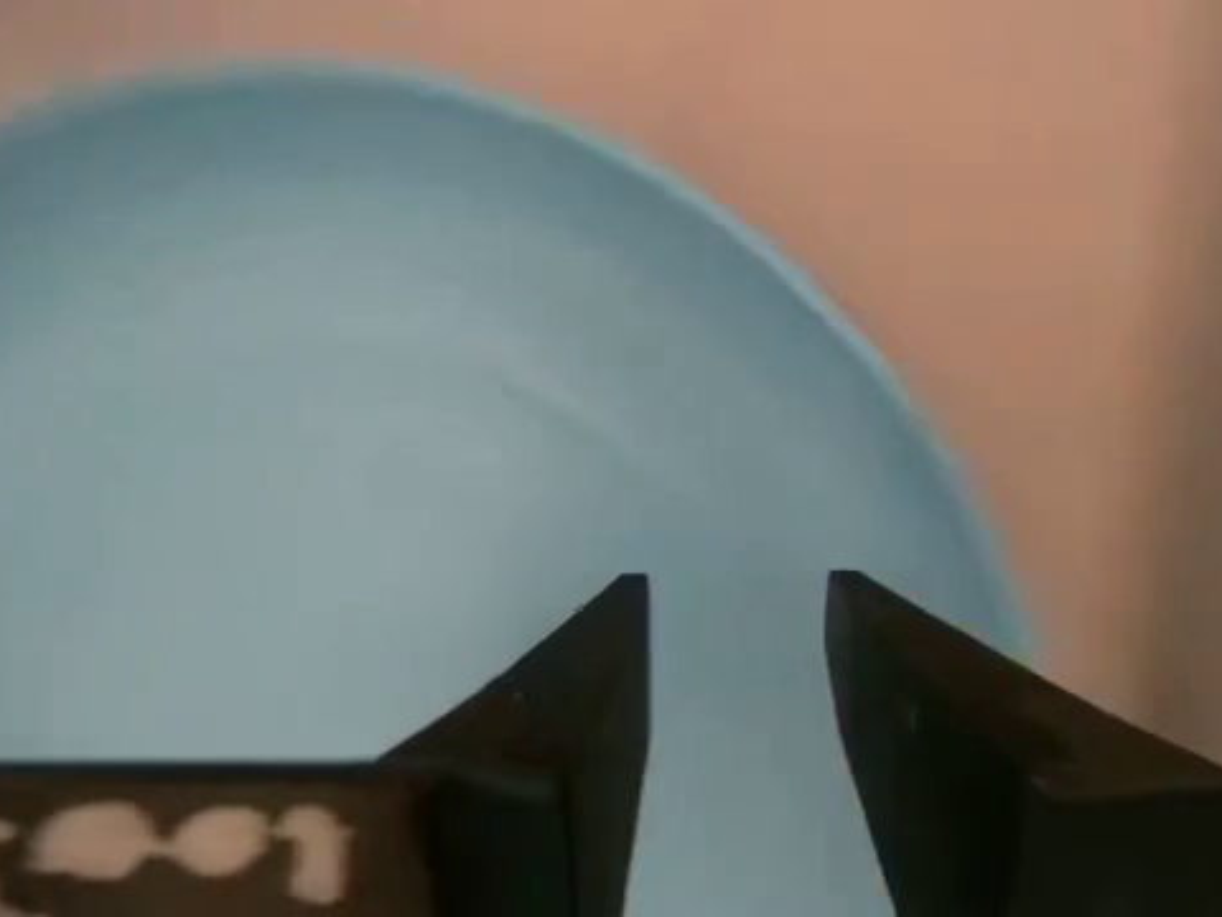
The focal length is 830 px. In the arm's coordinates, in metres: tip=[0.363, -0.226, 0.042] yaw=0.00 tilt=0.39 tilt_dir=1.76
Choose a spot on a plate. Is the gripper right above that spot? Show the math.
Plate: pixel (309, 436)
Going straight down, the gripper lands at: (743, 575)
Gap right in the picture ~ -0.086 m
Gap up in the picture ~ 0.027 m
Picture right, in the arm's axes = (cos(yaw), sin(yaw)) = (cos(0.00), sin(0.00)) = (1.000, 0.000)
Picture up, in the arm's axes = (-sin(yaw), cos(yaw)) = (0.000, 1.000)
Move = gap right * picture right + gap up * picture up = -0.086 * (1.000, 0.000) + 0.027 * (0.000, 1.000) = (-0.086, 0.027) m
Target = tip + move = (0.363, -0.226) + (-0.086, 0.027) = (0.277, -0.199) m
Length of the move = sqrt((-0.086)**2 + 0.027**2) = 0.090 m
Lined up (within 0.02 m)? 0.090 >= 0.02, so no
